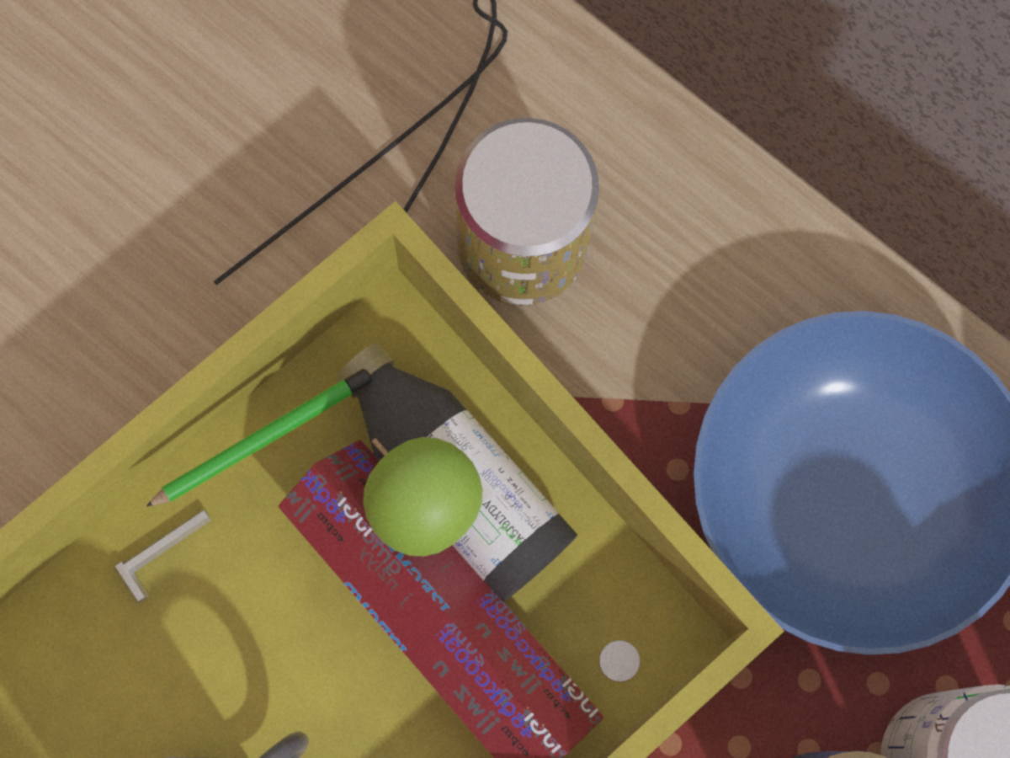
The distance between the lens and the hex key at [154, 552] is 0.972 m.
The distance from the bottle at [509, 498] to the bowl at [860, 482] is 0.202 m.
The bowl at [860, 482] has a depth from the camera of 0.992 m.
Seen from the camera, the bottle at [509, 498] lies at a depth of 0.935 m.
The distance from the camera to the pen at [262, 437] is 0.931 m.
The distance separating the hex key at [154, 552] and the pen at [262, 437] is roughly 0.099 m.
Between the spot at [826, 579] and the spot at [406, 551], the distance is 0.241 m.
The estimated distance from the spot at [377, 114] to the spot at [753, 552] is 0.329 m.
